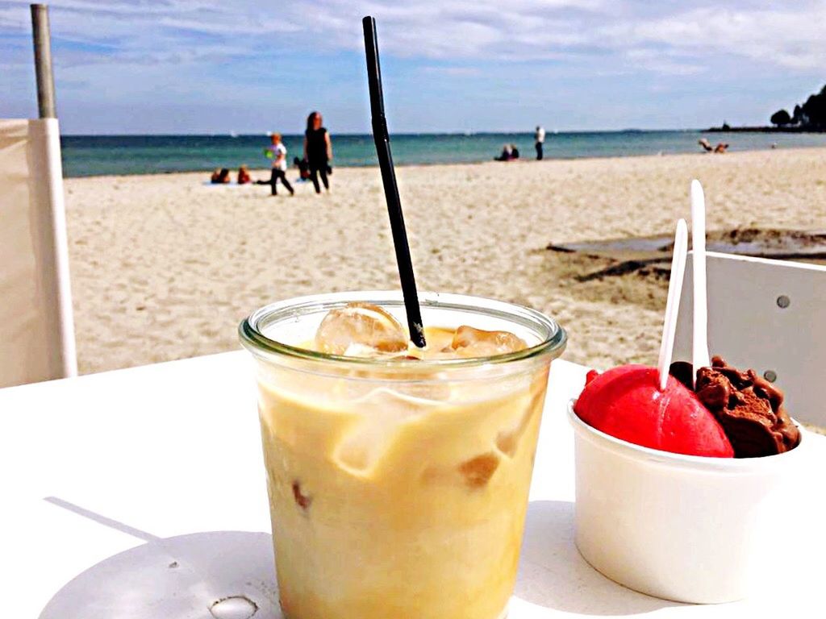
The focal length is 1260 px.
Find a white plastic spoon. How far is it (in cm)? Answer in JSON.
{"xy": [699, 281], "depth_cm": 49.7}
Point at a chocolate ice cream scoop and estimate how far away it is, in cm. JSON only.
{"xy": [744, 408], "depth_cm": 49.5}
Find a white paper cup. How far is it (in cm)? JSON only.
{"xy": [682, 517], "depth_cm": 49.0}
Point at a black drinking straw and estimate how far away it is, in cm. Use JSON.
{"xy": [391, 184], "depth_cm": 48.8}
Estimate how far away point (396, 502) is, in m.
0.437
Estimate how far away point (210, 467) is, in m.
0.604
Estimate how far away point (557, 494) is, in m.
0.587
